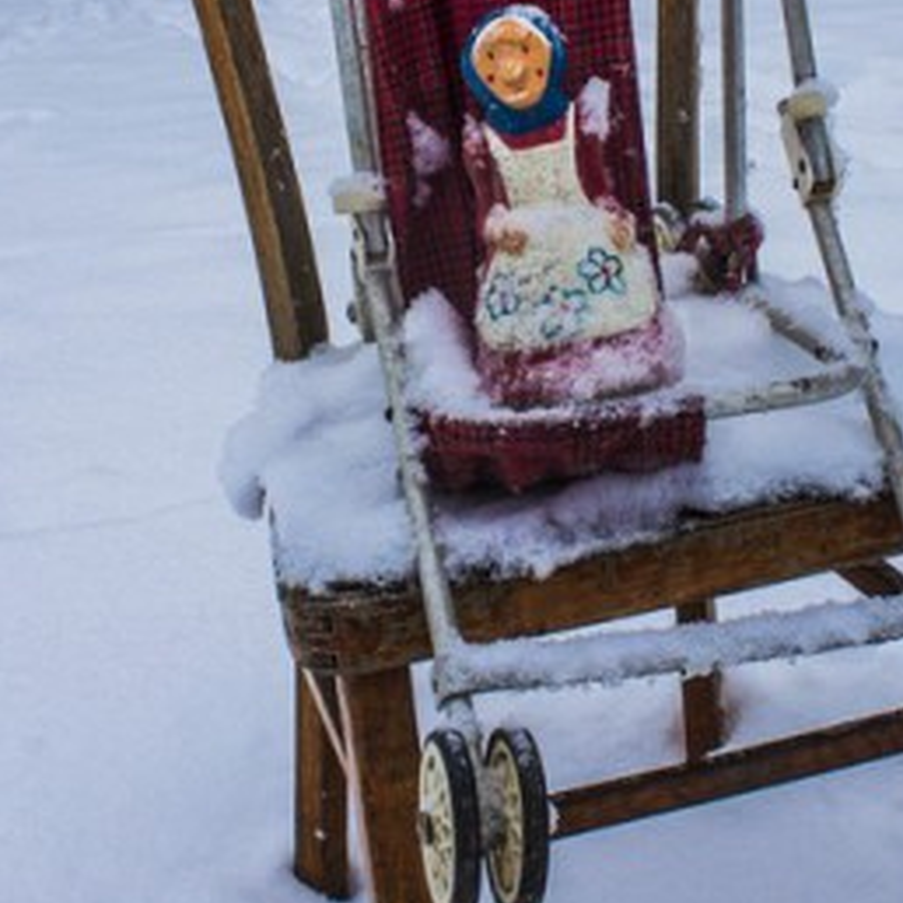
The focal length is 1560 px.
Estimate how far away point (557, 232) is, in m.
1.29
